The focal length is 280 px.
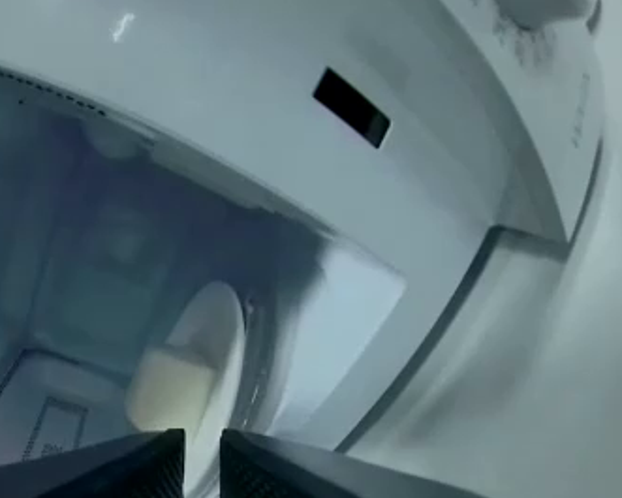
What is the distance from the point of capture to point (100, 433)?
0.728 feet

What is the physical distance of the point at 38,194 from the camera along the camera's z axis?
0.677ft

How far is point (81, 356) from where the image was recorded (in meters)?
0.28

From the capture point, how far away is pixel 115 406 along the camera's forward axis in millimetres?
267

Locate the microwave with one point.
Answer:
(233, 27)

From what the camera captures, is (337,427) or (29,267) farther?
(29,267)

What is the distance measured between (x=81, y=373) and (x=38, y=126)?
312mm

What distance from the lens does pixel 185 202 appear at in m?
0.30

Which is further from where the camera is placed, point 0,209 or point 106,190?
point 106,190

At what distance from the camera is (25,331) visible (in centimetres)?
23.2

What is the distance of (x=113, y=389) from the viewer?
0.28 m

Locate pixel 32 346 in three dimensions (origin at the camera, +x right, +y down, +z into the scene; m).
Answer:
(-0.359, 0.122, 0.239)

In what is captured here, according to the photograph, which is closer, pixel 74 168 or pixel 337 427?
pixel 337 427

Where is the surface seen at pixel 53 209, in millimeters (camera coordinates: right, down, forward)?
(-286, -59, 239)

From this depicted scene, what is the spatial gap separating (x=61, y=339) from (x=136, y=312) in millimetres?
122

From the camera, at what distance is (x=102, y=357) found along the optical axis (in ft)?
0.97

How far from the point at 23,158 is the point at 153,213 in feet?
0.50

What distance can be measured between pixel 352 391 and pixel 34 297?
0.39m
